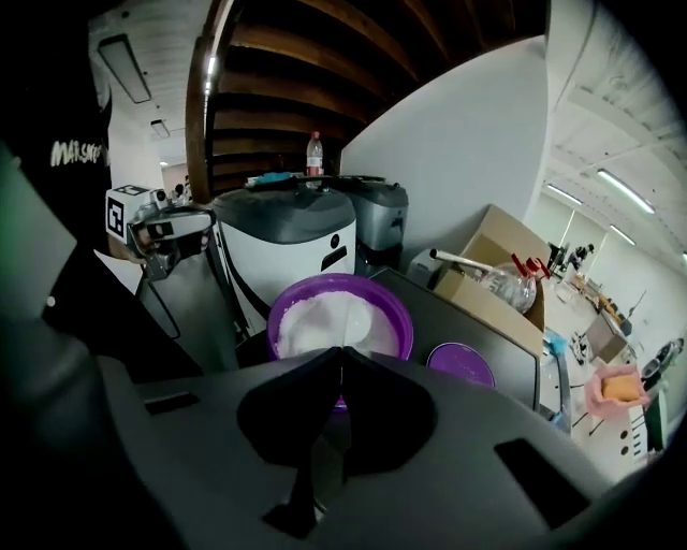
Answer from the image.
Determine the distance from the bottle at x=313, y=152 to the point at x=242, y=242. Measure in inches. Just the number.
17

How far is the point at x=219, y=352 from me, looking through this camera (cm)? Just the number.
102

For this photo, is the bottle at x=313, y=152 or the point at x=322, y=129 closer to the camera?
bottle at x=313, y=152

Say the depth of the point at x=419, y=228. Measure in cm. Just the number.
131

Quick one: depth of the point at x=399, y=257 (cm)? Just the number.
130

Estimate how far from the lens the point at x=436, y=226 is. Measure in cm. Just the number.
120

